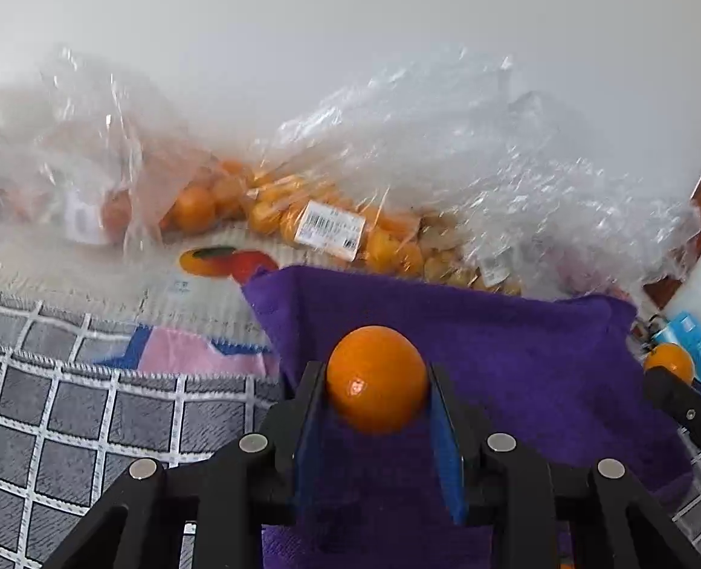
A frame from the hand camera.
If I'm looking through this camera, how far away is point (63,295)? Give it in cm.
approximately 21.0 cm

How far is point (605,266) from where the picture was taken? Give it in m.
approximately 0.331 m

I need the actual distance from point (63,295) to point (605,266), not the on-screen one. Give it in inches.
approximately 19.6 in

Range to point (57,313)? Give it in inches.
approximately 7.8 in

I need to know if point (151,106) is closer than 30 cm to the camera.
yes

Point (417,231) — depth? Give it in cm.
approximately 34.6 cm

